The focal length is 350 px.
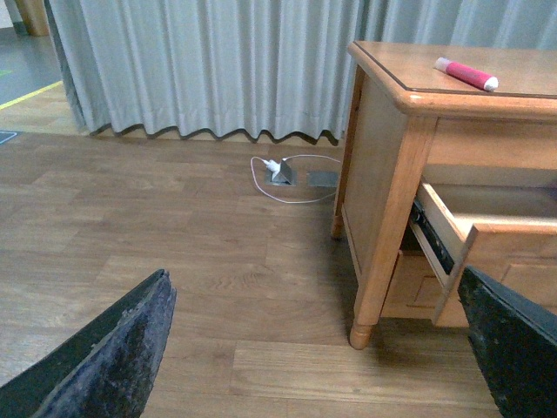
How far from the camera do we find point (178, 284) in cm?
83.5

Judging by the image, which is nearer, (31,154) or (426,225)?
(426,225)

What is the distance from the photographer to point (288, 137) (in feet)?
5.312

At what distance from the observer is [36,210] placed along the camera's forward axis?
3.478 ft

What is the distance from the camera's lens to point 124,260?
0.898m

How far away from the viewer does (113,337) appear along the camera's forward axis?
7.1cm

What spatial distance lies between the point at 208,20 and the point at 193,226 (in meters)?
0.818

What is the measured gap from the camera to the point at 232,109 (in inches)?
59.70

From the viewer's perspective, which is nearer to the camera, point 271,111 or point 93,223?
point 93,223

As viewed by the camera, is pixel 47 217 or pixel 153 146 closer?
pixel 47 217

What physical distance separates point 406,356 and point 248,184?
30.60 inches

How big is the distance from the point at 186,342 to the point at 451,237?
1.778ft

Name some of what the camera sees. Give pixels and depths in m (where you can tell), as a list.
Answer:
- pink marker (467, 73): 0.418 m
- white cable (271, 165)

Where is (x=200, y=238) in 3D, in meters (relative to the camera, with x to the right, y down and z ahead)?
(-0.218, 0.068, 0.982)

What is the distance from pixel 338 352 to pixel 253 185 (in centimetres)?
69.8

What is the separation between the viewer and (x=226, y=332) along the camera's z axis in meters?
0.723

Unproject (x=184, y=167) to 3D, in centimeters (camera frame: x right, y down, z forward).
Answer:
(-35.9, -17.9, 134.0)

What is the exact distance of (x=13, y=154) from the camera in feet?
4.500
